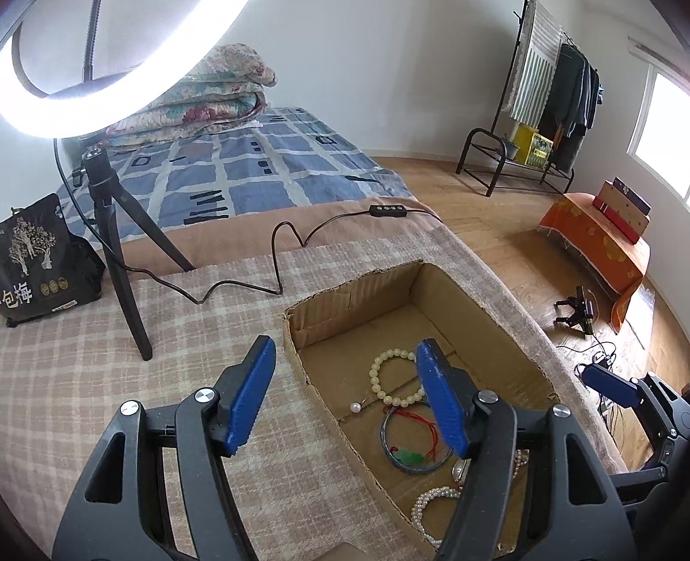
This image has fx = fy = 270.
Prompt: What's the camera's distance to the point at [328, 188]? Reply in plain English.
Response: About 528 millimetres from the camera.

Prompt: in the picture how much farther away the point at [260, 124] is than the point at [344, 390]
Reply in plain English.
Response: Something like 639 millimetres.

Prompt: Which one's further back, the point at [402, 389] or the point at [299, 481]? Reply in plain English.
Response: I think the point at [402, 389].

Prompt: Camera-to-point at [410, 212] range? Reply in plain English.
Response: It's roughly 480 millimetres from the lens.

